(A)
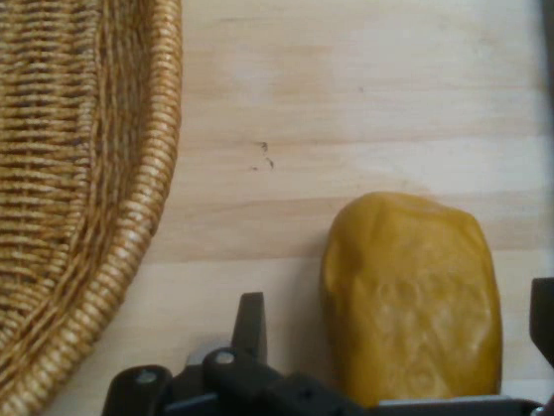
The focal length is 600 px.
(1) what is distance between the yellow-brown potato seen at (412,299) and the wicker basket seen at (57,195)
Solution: 14.0cm
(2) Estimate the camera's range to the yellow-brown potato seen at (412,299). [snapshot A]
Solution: 17.4cm
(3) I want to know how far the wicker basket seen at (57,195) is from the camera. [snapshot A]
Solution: 23.3cm
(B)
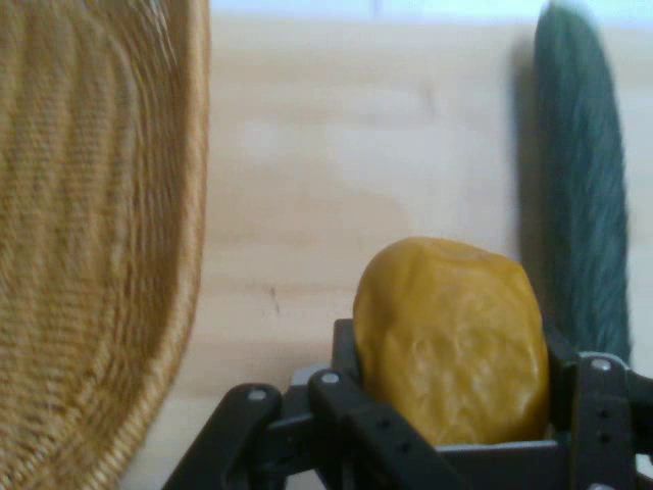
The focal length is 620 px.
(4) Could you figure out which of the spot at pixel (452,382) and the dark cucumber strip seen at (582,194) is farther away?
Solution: the dark cucumber strip seen at (582,194)
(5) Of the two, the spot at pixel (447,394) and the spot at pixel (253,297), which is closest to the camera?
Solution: the spot at pixel (447,394)
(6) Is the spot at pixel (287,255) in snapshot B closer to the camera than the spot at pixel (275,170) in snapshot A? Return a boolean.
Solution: false
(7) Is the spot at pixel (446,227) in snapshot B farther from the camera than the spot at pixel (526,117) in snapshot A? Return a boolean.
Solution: true
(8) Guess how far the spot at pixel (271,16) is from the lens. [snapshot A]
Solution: 26.5cm
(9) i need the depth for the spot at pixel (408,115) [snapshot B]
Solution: 32.6cm
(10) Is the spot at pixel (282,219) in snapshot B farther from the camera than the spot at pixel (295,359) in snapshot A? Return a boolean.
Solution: true
